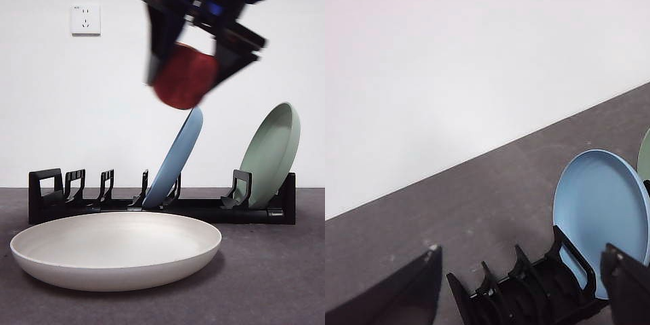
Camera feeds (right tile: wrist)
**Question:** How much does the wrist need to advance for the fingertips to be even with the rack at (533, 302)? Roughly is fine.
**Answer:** Approx. 13in.

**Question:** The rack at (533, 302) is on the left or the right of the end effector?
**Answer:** Right.

